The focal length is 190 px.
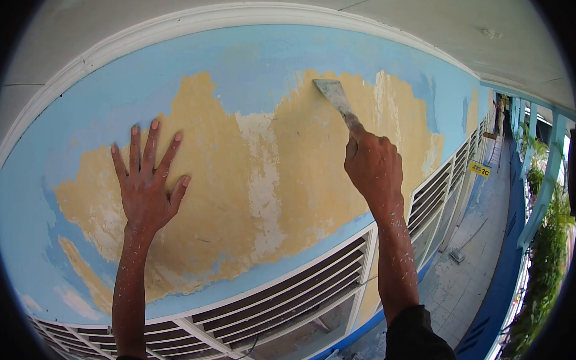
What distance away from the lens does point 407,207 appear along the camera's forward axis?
0.76 meters

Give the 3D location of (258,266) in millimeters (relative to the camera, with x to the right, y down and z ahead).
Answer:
(-75, 219, 454)

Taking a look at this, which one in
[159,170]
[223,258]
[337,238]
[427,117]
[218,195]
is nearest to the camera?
[159,170]

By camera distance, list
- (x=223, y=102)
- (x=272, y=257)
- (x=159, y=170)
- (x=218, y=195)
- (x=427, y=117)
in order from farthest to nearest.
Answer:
(x=427, y=117)
(x=272, y=257)
(x=218, y=195)
(x=223, y=102)
(x=159, y=170)

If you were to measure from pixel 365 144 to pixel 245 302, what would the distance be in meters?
0.56

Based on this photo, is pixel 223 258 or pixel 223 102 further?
pixel 223 258

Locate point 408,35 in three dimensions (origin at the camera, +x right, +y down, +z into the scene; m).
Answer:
(0.395, -0.466, 0.401)

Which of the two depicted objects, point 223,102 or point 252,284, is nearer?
point 223,102

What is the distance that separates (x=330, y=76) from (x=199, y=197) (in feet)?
1.18

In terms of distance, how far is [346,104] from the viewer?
1.134 feet

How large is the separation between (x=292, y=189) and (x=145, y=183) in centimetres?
29.2

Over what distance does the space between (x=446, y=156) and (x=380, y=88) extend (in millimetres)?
968

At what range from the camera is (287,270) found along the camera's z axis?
51.7cm

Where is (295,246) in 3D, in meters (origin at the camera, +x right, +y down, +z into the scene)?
(0.020, 0.175, 0.486)

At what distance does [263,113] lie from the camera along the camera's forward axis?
0.33m

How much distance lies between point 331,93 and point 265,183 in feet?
0.73

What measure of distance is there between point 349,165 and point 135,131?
346 millimetres

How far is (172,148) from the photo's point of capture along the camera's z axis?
263 millimetres

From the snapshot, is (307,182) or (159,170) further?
(307,182)

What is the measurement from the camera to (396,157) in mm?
257

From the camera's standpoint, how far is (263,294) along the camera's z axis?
533 millimetres

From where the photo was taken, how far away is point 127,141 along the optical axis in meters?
0.23

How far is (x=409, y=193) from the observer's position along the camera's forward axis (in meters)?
0.73
